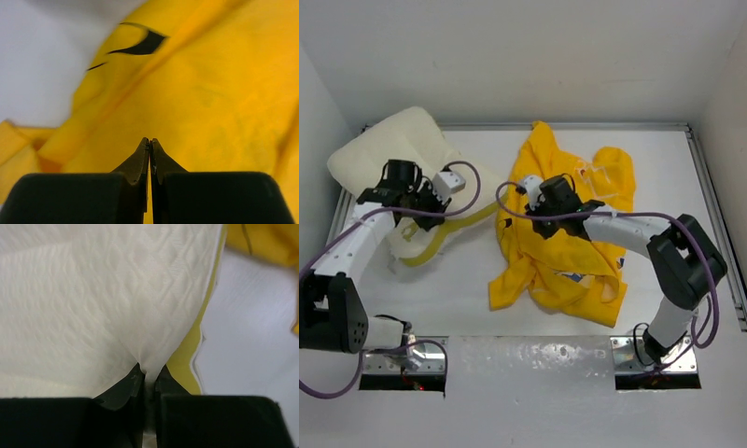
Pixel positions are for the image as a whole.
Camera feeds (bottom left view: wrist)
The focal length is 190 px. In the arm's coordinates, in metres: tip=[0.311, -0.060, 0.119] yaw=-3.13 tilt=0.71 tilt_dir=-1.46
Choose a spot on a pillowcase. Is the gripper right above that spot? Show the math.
Pillowcase: at (275, 243)
Going straight down, the gripper lands at: (161, 341)
Gap right in the picture ≈ 0.127 m
Gap up in the picture ≈ 0.113 m
Picture right, in the arm's axes = (cos(yaw), sin(yaw)) = (cos(-3.13), sin(-3.13)) = (-1.000, -0.012)
Picture up, in the arm's axes = (-sin(yaw), cos(yaw)) = (0.012, -1.000)
Move = gap right × picture right + gap up × picture up = 0.127 × (-1.000, -0.012) + 0.113 × (0.012, -1.000) = (-0.126, -0.115) m
Target = tip + move = (0.311, -0.060) + (-0.126, -0.115) = (0.185, -0.175) m
Distance to move = √((-0.126)² + (-0.115)²) = 0.171 m
Lined up (within 0.02 m)? 0.171 ≥ 0.02, so no
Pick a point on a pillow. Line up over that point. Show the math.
Pillow: at (98, 298)
Going straight down, the gripper lands at: (161, 341)
Gap right in the picture ≈ -0.066 m
Gap up in the picture ≈ 0.055 m
Picture right, in the arm's axes = (cos(yaw), sin(yaw)) = (cos(-3.13), sin(-3.13)) = (-1.000, -0.012)
Picture up, in the arm's axes = (-sin(yaw), cos(yaw)) = (0.012, -1.000)
Move = gap right × picture right + gap up × picture up = -0.066 × (-1.000, -0.012) + 0.055 × (0.012, -1.000) = (0.067, -0.054) m
Target = tip + move = (0.311, -0.060) + (0.067, -0.054) = (0.378, -0.114) m
Distance to move = √(0.067² + (-0.054)²) = 0.086 m
Already lined up (within 0.02 m)? 0.086 ≥ 0.02, so no
